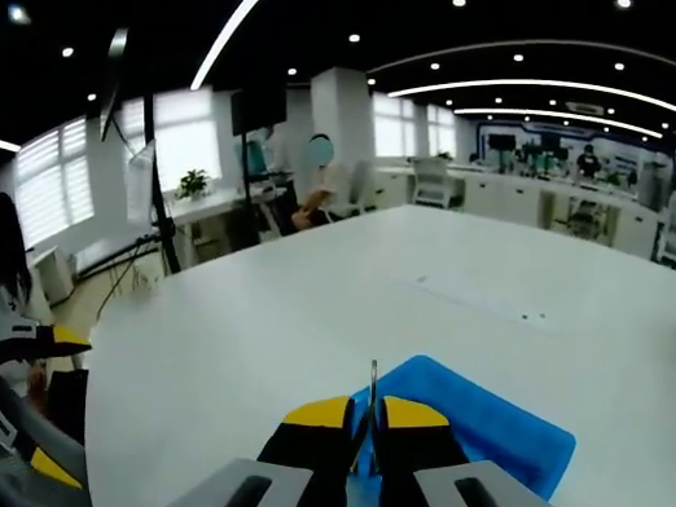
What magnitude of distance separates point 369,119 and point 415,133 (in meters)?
1.920

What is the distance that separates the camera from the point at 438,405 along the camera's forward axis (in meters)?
0.215

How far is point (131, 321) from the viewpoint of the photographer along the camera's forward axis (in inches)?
16.56

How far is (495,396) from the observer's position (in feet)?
0.553

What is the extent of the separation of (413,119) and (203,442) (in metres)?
6.528

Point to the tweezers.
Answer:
[373,380]

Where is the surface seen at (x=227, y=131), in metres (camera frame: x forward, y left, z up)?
(3.826, 1.796, 1.953)

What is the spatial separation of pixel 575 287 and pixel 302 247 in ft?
2.150

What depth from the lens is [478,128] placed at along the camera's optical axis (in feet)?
17.166

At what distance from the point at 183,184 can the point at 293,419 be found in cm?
315.1

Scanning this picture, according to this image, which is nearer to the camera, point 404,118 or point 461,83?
point 461,83

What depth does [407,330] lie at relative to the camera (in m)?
0.354

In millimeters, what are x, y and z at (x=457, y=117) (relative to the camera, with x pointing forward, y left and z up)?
(5413, -2716, 3257)

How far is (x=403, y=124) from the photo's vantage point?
5.467 m

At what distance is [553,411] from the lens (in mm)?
177

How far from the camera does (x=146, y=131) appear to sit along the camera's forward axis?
63.8cm

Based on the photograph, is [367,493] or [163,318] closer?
[367,493]
